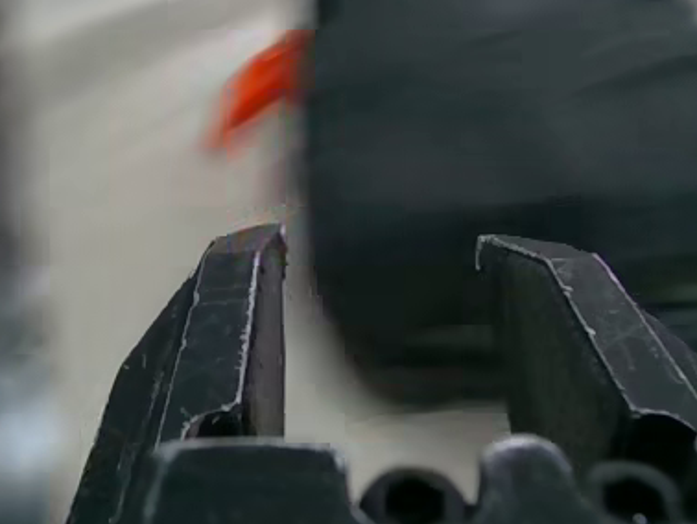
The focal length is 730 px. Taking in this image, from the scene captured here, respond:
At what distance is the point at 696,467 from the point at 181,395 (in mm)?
46

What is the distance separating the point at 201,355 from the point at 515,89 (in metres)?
0.148

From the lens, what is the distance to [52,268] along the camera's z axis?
0.270m

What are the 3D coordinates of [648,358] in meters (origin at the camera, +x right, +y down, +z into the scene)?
(0.030, 0.009, 0.073)

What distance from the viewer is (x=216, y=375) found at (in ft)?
0.224

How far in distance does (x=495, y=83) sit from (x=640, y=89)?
3.7cm

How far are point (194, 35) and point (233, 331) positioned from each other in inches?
13.96

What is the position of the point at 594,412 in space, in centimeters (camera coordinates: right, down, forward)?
(2.4, 1.5, 7.2)

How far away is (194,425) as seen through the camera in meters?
0.066

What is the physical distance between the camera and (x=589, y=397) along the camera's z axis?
0.073 meters

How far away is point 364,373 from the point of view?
198 mm

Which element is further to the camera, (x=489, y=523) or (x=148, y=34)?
(x=148, y=34)

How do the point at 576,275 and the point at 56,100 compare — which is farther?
the point at 56,100

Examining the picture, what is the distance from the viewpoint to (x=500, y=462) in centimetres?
6.4

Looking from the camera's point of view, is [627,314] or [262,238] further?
[262,238]

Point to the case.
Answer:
[548, 163]

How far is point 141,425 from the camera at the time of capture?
6.7 cm

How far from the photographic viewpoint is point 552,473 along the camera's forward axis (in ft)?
0.206
